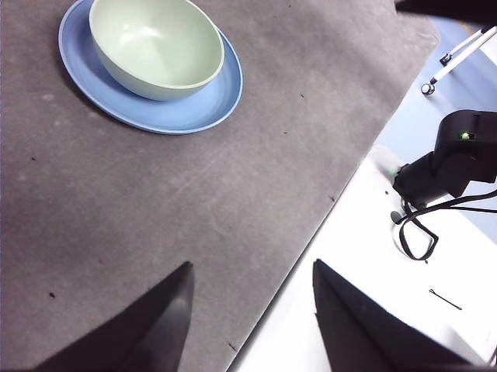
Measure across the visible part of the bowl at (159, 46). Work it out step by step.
Actual size ≈ 13.5 cm
Opposite edges: (96, 50), (224, 50)
Size in the image = 224 - 96 = 128 px
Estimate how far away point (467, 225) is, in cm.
55.5
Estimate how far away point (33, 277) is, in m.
0.279
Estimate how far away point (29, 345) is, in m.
0.261
